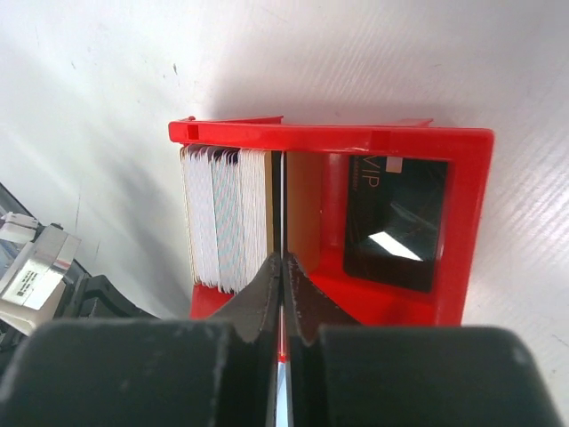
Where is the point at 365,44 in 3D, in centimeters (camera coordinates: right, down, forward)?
(4.5, -9.5, 19.4)

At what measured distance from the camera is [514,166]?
0.17m

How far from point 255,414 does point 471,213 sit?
9.5 cm

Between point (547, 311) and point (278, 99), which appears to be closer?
point (547, 311)

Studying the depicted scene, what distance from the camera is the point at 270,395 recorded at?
6.6 centimetres

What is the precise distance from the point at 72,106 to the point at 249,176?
259 millimetres

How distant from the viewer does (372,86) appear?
198mm

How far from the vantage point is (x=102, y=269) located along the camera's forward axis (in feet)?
1.29

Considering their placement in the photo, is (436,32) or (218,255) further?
(218,255)

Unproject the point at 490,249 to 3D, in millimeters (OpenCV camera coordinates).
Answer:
(112, 19, 189)

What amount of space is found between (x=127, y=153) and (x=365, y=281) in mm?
234

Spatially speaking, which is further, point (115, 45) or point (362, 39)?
point (115, 45)

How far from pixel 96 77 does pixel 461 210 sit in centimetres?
31.6

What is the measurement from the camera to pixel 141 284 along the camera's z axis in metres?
0.36

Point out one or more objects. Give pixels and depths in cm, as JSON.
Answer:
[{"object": "black block marked VIP", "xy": [396, 222], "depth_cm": 20.6}, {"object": "red bin", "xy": [356, 138], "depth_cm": 13.1}, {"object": "yellowish card", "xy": [304, 205], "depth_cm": 20.2}]

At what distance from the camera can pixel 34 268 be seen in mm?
213

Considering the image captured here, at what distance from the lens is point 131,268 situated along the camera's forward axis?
364mm

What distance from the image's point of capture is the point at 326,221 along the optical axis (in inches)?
8.95
